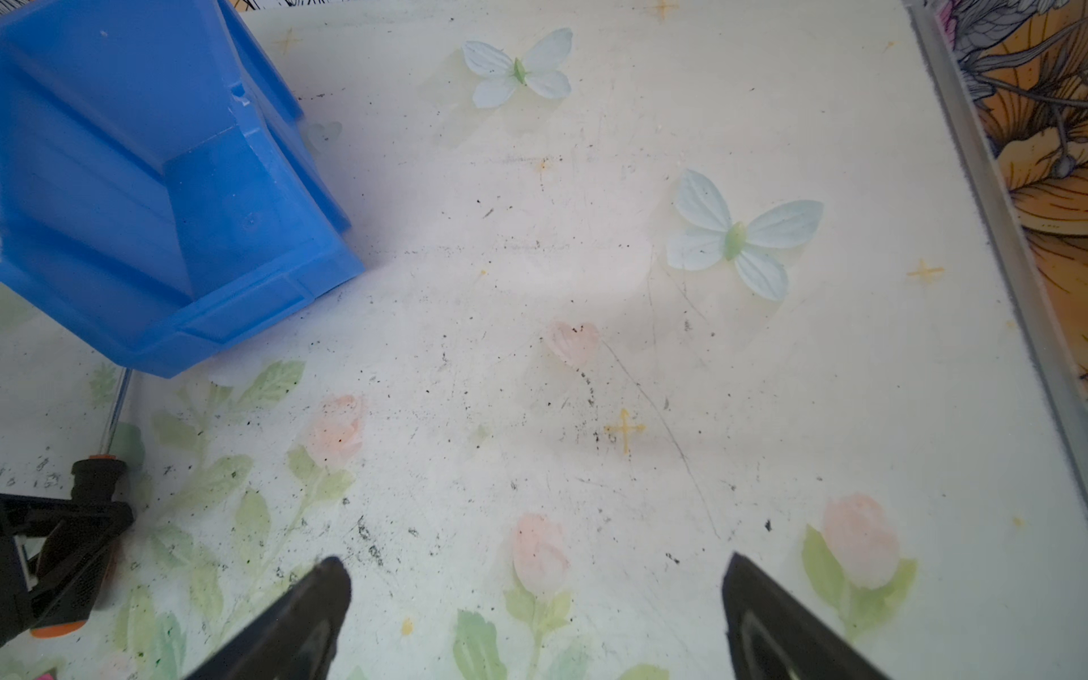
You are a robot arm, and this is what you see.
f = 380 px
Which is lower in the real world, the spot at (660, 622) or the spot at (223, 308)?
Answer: The spot at (660, 622)
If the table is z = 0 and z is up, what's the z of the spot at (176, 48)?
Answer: About 7.3 centimetres
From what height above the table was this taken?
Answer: About 26.0 centimetres
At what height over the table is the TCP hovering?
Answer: About 15.5 centimetres
